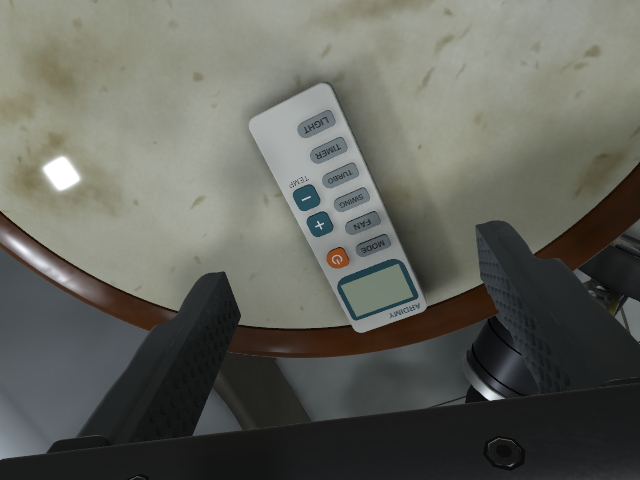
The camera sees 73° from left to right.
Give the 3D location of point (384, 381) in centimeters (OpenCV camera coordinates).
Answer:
(14.5, 31.8, 97.9)

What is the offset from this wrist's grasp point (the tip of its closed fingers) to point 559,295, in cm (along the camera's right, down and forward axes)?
(4.3, 0.1, -5.5)

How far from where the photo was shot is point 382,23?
252 millimetres

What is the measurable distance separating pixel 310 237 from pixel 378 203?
50mm

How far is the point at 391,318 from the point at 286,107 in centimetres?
15.7

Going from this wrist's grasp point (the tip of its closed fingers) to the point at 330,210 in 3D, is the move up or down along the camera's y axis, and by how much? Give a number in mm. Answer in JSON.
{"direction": "up", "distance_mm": 30}

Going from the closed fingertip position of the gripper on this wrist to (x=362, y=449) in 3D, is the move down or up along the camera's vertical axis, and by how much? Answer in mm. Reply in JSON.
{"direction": "down", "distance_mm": 16}

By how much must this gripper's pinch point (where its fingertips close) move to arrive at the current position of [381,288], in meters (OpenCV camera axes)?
(0.031, 0.021, 0.144)

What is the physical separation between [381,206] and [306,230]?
2.00 inches

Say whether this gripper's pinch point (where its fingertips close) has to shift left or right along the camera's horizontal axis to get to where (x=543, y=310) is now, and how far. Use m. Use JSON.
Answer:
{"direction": "right", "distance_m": 0.038}

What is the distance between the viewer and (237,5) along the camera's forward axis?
0.255 m

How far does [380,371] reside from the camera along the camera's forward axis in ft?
3.179

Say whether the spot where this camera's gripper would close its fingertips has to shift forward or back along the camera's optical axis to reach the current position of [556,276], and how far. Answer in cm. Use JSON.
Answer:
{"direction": "back", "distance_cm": 4.8}

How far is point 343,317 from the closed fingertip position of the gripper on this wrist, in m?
0.184

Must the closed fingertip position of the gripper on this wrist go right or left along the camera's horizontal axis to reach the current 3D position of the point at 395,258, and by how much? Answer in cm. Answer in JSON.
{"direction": "right", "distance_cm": 3.9}

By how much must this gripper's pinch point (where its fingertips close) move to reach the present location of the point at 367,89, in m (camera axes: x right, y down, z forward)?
(0.019, -0.103, 0.114)

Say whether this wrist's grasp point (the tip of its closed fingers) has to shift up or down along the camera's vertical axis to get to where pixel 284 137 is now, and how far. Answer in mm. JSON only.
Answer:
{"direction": "up", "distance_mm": 73}

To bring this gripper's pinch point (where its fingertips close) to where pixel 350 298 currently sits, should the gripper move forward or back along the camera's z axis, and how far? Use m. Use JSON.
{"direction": "forward", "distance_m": 0.149}

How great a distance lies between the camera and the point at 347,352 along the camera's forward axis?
1.124 feet

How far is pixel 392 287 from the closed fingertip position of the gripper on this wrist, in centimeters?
14.9
